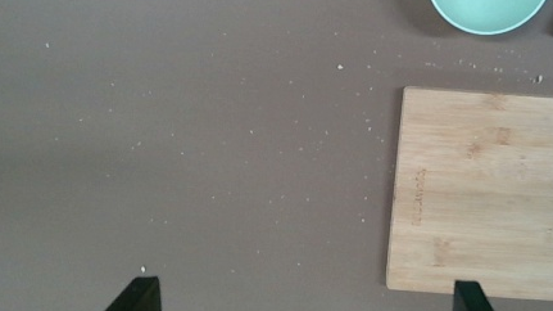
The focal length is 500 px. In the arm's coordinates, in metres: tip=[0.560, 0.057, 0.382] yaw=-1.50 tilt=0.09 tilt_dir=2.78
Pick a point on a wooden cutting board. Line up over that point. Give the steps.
Wooden cutting board: at (502, 179)
Where the gripper would land: (344, 96)
Offset right in the image ≈ 0.171 m
Offset up in the image ≈ -0.089 m
Image right, in the arm's axes = (cos(yaw), sin(yaw)) = (cos(-1.50), sin(-1.50)) = (0.071, -0.997)
Image up, in the arm's axes = (-sin(yaw), cos(yaw)) = (0.997, 0.071)
Move = offset right × image right + offset up × image up = 0.171 × (0.071, -0.997) + (-0.089) × (0.997, 0.071) = (-0.077, -0.177) m
Goal = tip + move = (0.560, 0.057) + (-0.077, -0.177) = (0.483, -0.120) m
Distance to move = √((-0.077)² + (-0.177)²) = 0.193 m
Lined up before moving (within 0.02 m)? 0.193 ≥ 0.02, so no
